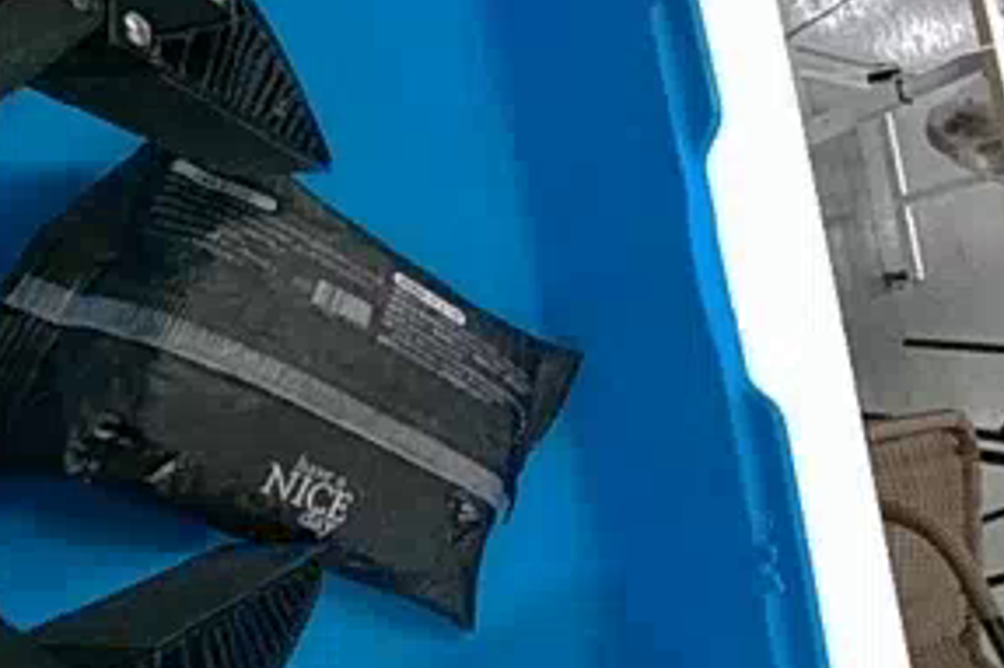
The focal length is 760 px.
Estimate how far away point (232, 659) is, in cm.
12.9
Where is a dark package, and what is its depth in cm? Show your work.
Position in the image: (225, 361)
Endpoints: (9, 283), (525, 450)
Apparent size = sqrt((525 - 9)^2 + (450 - 283)^2) = 542 px
Physical size ≈ 12.9 cm
Distance = focal length * physical size / apparent size = 760 * 12.9 / 542 = 18.1 cm
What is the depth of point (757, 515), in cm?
22.3
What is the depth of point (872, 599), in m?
0.393
